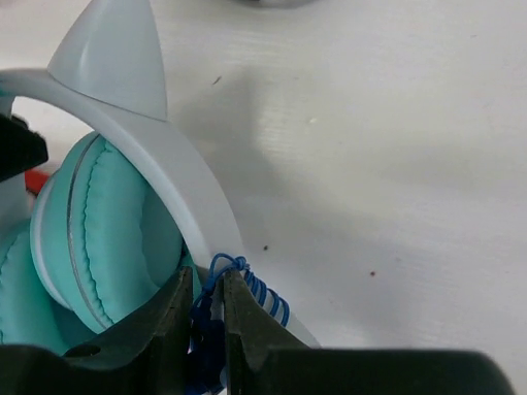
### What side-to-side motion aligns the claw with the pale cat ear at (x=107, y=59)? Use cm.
3.3 to the left

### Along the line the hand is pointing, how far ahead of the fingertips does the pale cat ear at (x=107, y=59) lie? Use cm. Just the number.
4.7

